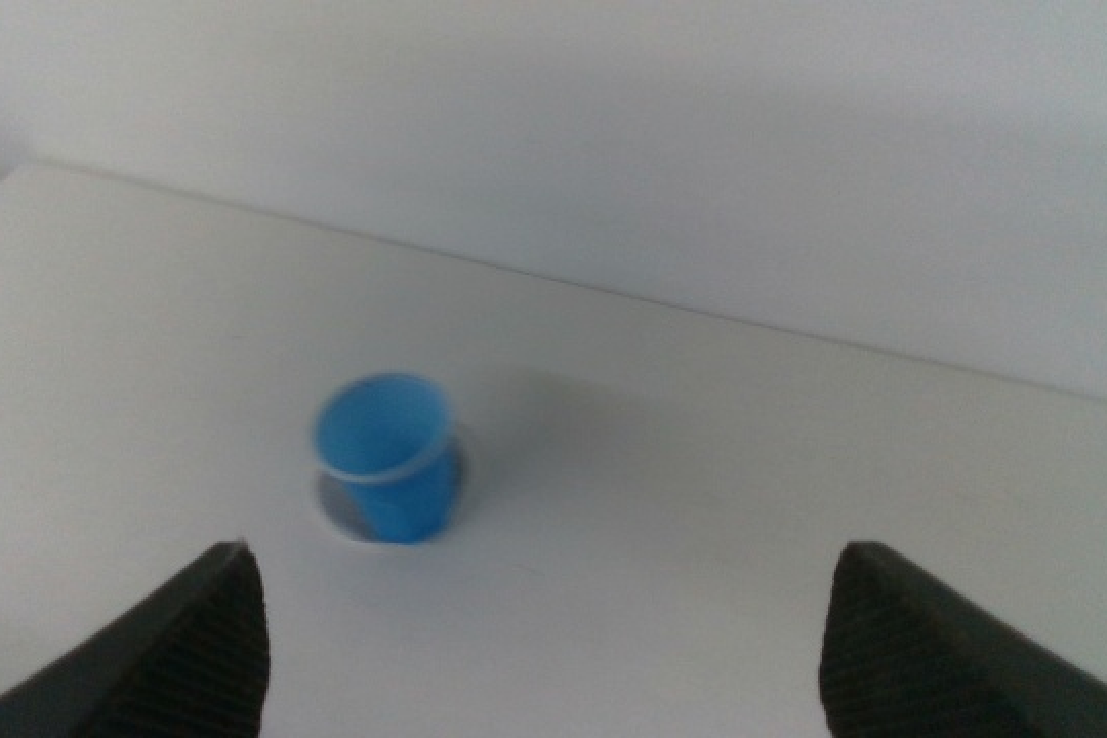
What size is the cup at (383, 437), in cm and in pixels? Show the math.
Real span ≈ 9.2 cm
Edge pixels: (378, 376), (393, 542)
Span in the image = √((393 − 378)² + (542 − 376)²) = 167 px
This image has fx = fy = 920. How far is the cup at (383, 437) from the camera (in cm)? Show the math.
Depth = focal length × real span / span in the image = 920 × 9.2 / 167 = 50.7 cm
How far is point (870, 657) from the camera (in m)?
0.106
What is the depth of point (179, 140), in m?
0.689
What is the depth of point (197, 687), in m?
0.096
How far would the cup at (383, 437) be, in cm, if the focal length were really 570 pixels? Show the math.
Depth = focal length × real span / span in the image = 570 × 9.2 / 167 = 31.4 cm
